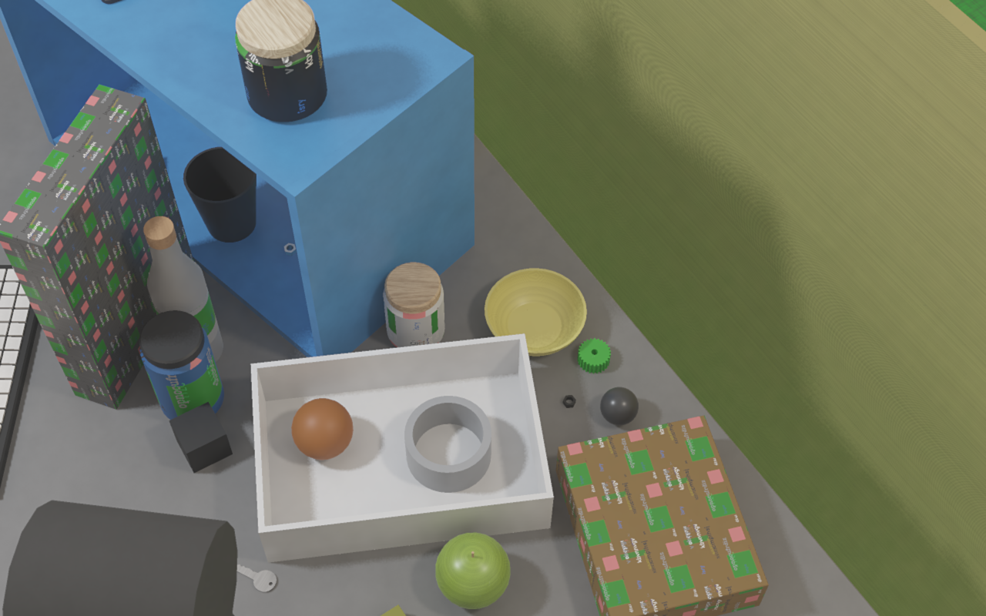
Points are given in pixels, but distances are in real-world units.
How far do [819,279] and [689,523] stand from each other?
1.651 feet

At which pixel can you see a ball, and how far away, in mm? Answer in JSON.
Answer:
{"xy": [322, 429], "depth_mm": 1456}

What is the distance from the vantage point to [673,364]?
90.56 inches

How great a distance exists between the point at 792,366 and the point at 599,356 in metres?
0.49

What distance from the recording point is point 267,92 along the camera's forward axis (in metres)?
1.31

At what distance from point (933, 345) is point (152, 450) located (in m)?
0.91

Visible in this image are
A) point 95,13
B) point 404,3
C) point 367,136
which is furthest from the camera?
point 404,3

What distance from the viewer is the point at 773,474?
7.102ft

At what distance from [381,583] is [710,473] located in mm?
362

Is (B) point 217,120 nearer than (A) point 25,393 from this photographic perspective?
Yes

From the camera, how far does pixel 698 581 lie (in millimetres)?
1374

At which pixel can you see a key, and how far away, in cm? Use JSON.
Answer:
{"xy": [259, 578], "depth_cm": 142.9}

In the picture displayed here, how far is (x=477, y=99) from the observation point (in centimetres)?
250.5

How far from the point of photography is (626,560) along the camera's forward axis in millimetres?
1385

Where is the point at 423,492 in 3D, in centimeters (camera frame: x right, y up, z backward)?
(-7.5, -19.9, -148.5)

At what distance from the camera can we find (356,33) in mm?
1417

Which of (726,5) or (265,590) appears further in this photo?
(726,5)

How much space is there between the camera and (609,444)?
1.46 meters

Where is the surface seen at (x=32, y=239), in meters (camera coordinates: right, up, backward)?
(-0.431, 0.064, -1.287)
